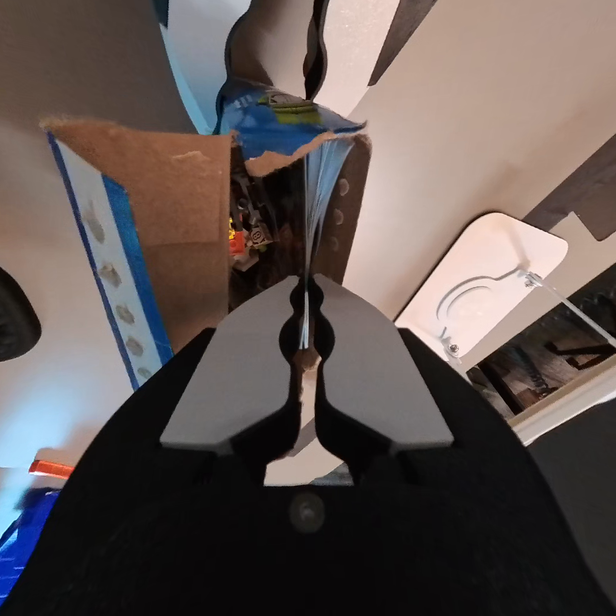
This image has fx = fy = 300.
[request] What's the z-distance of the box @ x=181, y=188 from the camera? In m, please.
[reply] 0.086 metres
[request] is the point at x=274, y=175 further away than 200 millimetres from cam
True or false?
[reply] false
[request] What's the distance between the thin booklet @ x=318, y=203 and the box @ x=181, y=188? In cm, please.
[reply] 5.0 centimetres
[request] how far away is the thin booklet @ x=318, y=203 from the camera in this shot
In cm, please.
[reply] 11.6 centimetres
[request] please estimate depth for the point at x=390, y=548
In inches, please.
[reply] 1.8 inches
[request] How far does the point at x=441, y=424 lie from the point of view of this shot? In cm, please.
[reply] 6.8 centimetres
